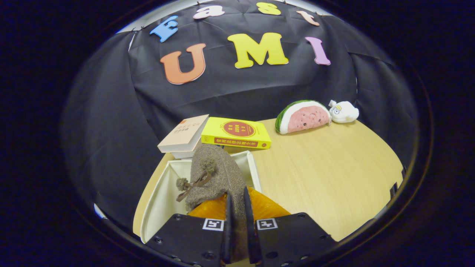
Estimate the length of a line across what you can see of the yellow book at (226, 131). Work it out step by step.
Real size ≈ 26.0 cm
Edge pixels: (203, 129), (268, 136)
Size in the image = √((268 − 203)² + (136 − 129)²) = 65 px
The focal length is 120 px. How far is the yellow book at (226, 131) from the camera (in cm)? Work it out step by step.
Depth = focal length × real size / size in the image = 120 × 26.0 / 65 = 48.0 cm
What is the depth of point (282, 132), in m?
0.528
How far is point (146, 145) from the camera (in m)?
0.674
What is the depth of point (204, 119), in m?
0.583
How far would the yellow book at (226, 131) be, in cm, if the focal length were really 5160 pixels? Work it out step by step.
Depth = focal length × real size / size in the image = 5160 × 26.0 / 65 = 2064.0 cm
